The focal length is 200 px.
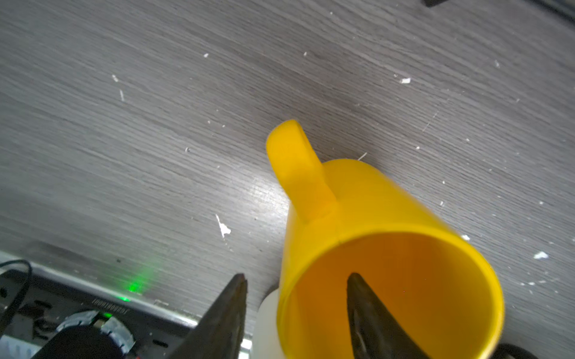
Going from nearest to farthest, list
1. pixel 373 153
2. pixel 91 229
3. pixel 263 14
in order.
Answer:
pixel 263 14 < pixel 373 153 < pixel 91 229

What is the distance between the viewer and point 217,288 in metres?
0.186

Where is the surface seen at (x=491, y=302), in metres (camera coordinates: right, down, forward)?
(0.067, 0.042, 0.068)

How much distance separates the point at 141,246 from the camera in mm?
175

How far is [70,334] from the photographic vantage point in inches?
7.10

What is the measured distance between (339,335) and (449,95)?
0.508 feet

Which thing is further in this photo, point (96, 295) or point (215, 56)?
point (96, 295)

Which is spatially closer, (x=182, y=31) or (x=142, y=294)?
(x=182, y=31)

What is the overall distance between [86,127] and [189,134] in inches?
2.99

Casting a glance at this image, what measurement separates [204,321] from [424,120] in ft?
0.538

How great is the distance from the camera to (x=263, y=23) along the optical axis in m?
0.127

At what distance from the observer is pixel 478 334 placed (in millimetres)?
74

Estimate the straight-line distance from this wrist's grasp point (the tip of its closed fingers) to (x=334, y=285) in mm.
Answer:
46

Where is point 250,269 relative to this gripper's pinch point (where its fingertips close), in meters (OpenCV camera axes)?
(-0.038, 0.031, 0.084)

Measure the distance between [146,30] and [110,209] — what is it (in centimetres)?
13.3

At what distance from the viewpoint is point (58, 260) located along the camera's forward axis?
18.1cm

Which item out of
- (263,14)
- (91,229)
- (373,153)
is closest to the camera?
(263,14)

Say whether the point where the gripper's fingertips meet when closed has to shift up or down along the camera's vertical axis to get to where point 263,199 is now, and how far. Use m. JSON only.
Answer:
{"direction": "up", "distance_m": 0.031}

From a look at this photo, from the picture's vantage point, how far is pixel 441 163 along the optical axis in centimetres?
14.9

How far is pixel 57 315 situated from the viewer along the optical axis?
18.6cm

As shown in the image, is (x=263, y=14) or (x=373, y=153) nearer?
(x=263, y=14)

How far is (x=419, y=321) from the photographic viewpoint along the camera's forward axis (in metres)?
0.093

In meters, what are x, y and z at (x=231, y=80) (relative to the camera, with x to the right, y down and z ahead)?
(-0.042, -0.059, 0.137)

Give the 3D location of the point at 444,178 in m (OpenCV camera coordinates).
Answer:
(0.115, 0.004, 0.152)

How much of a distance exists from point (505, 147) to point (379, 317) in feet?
0.521

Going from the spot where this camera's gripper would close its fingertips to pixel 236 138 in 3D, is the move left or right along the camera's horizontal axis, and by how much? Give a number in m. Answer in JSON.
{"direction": "left", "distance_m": 0.042}

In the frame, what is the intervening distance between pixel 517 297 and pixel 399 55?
229 millimetres
